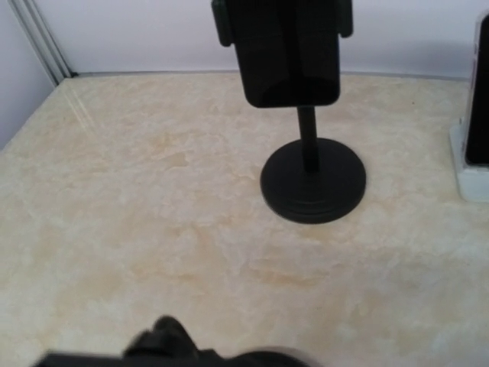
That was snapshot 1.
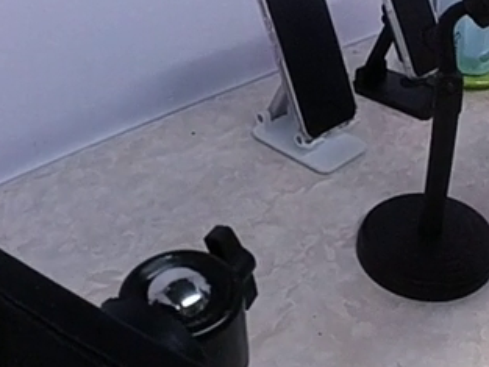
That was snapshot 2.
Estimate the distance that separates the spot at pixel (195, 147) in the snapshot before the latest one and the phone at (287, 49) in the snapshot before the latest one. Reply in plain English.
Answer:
The vector from the spot at pixel (195, 147) in the snapshot before the latest one to the phone at (287, 49) in the snapshot before the latest one has a length of 0.259 m.
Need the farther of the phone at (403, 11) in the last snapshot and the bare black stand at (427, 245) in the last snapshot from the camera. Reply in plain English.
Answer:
Comparing how far the phone at (403, 11) in the last snapshot and the bare black stand at (427, 245) in the last snapshot are from the camera, the farther is the phone.
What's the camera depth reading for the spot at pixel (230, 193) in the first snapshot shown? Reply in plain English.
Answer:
The spot at pixel (230, 193) in the first snapshot shown sits 0.431 m from the camera.
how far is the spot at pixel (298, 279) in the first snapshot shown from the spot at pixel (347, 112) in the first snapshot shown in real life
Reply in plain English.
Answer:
In the real scene, the spot at pixel (347, 112) in the first snapshot shown and the spot at pixel (298, 279) in the first snapshot shown are separated by 0.240 m, point to point.
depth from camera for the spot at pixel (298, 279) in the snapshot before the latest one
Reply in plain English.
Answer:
The spot at pixel (298, 279) in the snapshot before the latest one is at a depth of 0.346 m.
